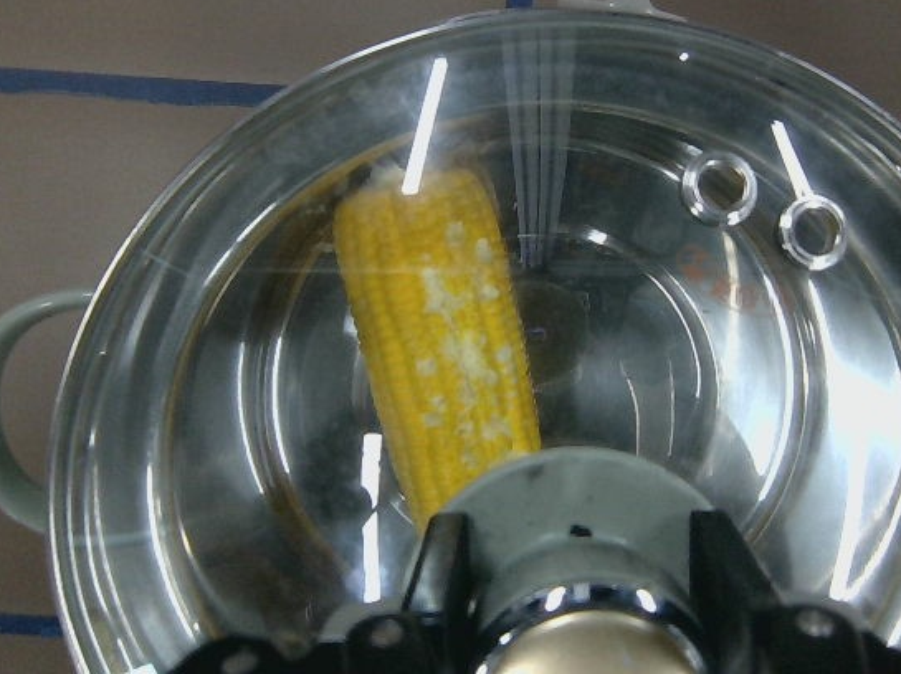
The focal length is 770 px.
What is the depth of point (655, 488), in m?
0.156
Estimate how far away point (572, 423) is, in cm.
28.6
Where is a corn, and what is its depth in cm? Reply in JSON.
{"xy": [443, 344], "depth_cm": 22.9}
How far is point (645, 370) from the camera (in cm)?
28.2
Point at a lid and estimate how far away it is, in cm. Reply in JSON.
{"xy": [815, 377], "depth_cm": 24.4}
